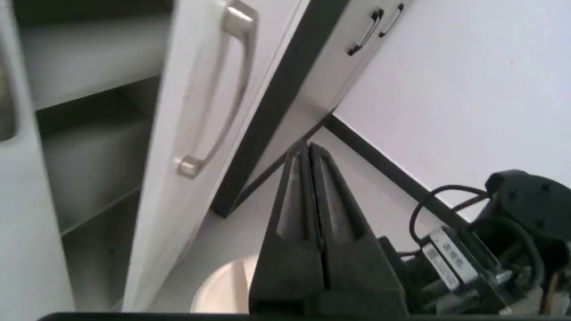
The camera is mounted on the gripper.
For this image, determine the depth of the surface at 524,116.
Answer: I'd estimate 83.2cm.
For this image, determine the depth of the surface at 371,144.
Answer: I'd estimate 109.9cm.
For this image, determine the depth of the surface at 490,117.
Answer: I'd estimate 86.9cm.
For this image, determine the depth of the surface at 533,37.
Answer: I'd estimate 74.5cm.
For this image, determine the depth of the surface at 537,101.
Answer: I'd estimate 80.1cm.
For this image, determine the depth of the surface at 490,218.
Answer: I'd estimate 23.3cm.
